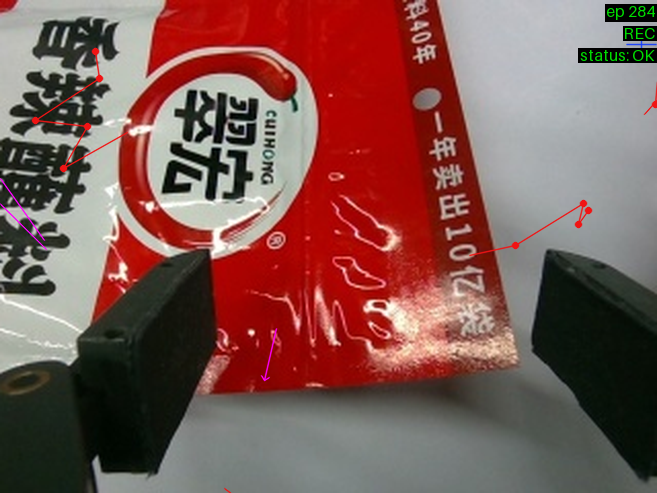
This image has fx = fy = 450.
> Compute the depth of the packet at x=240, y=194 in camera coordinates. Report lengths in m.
around 0.13 metres
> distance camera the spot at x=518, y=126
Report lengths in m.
around 0.15 metres
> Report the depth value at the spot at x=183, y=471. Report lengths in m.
around 0.10 metres
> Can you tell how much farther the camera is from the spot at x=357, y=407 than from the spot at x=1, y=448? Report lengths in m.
around 0.06 metres
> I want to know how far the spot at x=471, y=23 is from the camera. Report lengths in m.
around 0.17 metres
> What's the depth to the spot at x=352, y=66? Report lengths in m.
around 0.14 metres
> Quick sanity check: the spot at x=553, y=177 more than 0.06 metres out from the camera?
yes
